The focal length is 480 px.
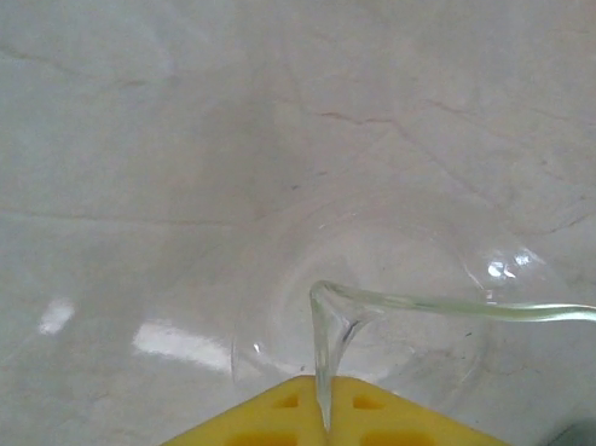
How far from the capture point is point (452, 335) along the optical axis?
20.1 cm

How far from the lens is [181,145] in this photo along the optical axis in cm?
17.3

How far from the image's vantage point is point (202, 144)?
17.4cm

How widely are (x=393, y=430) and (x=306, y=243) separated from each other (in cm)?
11.9

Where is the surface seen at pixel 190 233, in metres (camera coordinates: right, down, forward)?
(-0.040, 0.004, 0.179)

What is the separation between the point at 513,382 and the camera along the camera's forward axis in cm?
21.0

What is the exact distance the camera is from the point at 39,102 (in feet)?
0.539

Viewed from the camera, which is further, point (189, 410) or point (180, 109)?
point (189, 410)

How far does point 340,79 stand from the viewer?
6.89 inches

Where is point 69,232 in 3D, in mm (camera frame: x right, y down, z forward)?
(-82, 3, 174)

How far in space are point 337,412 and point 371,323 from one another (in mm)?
124

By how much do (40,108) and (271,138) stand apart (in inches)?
3.10

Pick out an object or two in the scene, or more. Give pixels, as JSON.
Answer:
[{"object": "glass vessel", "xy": [452, 339]}]

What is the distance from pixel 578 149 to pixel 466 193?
0.053 m

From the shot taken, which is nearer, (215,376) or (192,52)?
(192,52)

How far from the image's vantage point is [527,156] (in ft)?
0.623

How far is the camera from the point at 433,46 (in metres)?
0.177

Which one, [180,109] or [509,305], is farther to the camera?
[509,305]
